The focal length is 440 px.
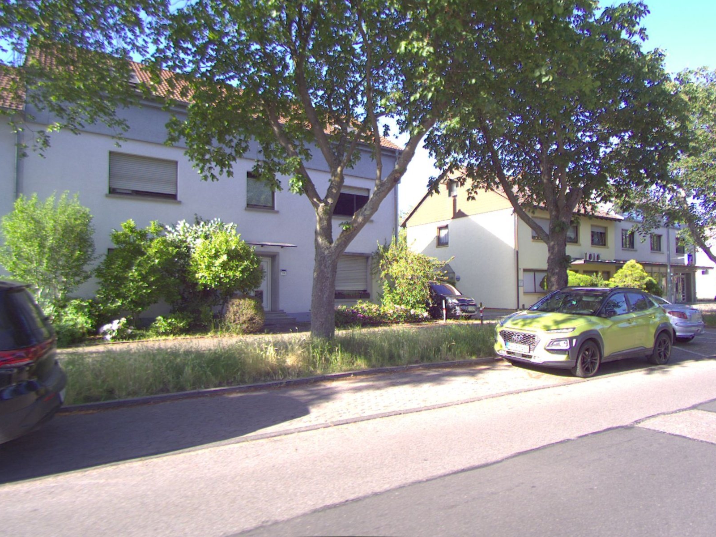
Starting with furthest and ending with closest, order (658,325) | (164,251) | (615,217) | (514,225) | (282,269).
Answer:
(615,217) → (514,225) → (282,269) → (164,251) → (658,325)

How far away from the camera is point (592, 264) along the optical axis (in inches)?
1187

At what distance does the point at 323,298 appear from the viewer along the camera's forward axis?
27.6 ft

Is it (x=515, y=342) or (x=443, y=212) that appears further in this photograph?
(x=443, y=212)

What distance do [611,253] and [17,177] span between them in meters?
33.7

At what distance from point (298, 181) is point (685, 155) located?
1780 cm

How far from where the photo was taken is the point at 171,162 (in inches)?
586

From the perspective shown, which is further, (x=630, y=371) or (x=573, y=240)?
(x=573, y=240)

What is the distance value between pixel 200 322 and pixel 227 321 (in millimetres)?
1220

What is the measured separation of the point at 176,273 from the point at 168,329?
1.96 m

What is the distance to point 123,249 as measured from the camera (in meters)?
12.1

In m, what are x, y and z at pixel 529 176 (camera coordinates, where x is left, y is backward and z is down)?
(-6.11, -15.83, -3.14)

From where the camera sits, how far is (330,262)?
8.51 meters

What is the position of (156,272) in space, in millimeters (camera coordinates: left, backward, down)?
(5685, -12336, 111)

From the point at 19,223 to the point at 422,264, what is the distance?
13676 mm

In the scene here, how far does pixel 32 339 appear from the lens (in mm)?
3992

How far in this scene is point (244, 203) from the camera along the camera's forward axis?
637 inches

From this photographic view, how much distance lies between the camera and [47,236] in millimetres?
10513

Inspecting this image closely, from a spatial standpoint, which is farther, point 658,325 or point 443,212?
point 443,212

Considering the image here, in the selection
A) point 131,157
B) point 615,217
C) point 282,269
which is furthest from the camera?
point 615,217

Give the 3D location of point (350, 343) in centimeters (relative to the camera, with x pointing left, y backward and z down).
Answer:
(16, -862, 140)

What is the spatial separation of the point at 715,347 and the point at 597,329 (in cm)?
516

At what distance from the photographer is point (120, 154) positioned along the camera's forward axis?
1404cm
